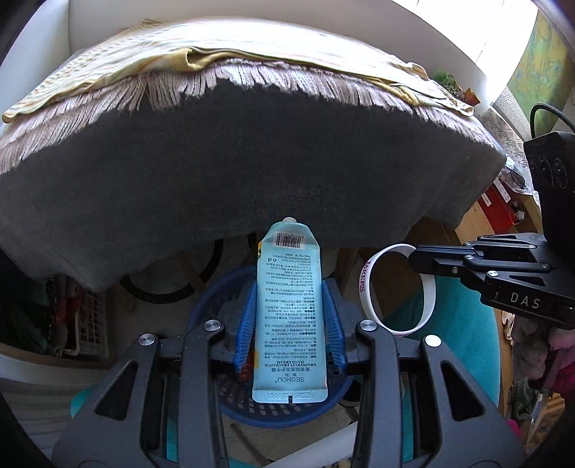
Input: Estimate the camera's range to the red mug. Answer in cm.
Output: red mug not visible
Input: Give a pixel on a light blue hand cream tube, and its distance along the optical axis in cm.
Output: (289, 317), 10.0 centimetres
